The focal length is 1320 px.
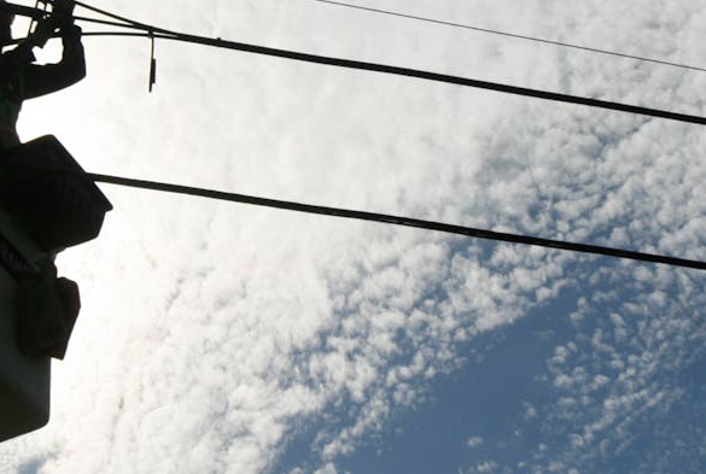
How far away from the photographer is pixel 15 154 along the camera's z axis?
188 inches

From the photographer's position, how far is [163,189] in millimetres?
5608

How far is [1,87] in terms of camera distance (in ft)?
16.7

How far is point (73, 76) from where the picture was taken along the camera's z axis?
5.34 m
